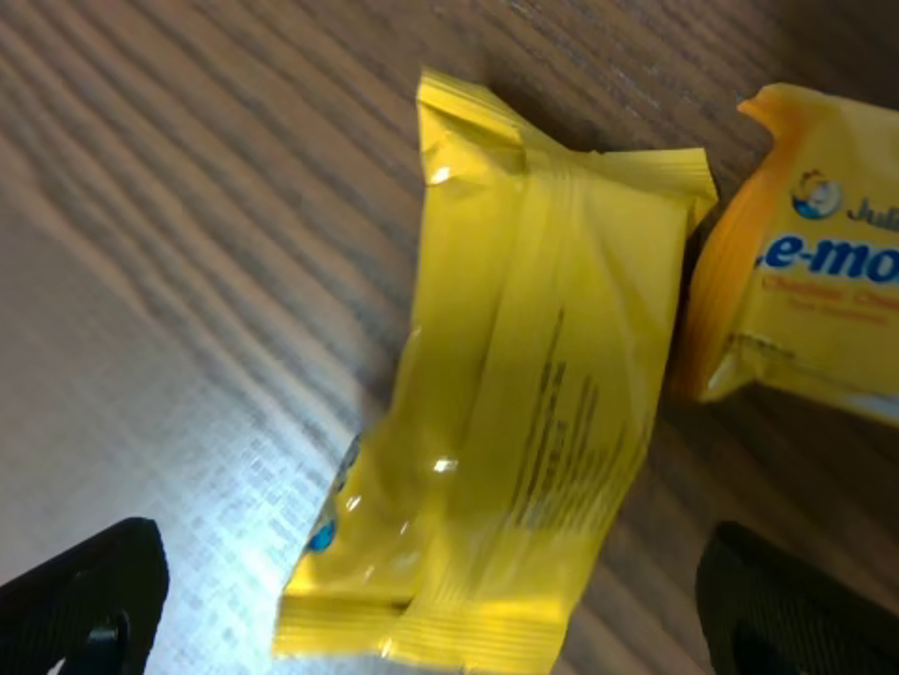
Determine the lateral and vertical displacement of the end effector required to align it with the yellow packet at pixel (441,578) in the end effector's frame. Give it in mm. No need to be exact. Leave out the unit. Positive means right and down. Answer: [+4, +20]
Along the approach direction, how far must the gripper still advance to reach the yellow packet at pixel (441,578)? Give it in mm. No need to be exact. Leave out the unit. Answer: 14
